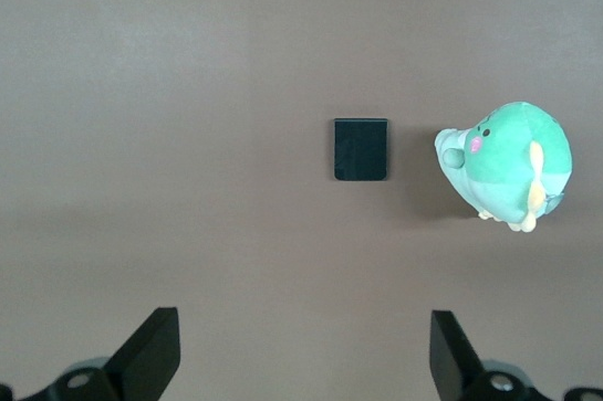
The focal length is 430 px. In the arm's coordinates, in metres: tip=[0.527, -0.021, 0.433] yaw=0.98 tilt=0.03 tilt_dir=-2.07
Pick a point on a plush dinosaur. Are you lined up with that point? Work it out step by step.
Plush dinosaur: pixel (507, 164)
Going straight down, the gripper lands at: (336, 171)
Error right in the picture ≈ 0.171 m
Error up in the picture ≈ 0.029 m
Picture right, in the arm's axes = (cos(yaw), sin(yaw)) = (cos(0.98), sin(0.98)) = (0.557, 0.830)
Picture up, in the arm's axes = (-sin(yaw), cos(yaw)) = (-0.830, 0.557)
Move = error right × picture right + error up × picture up = 0.171 × (0.557, 0.830) + 0.029 × (-0.830, 0.557) = (0.071, 0.158) m
New position = tip + move = (0.527, -0.021) + (0.071, 0.158) = (0.598, 0.137) m
Length of the move = √(0.071² + 0.158²) = 0.173 m
Lined up (within 0.02 m)? 0.173 ≥ 0.02, so no
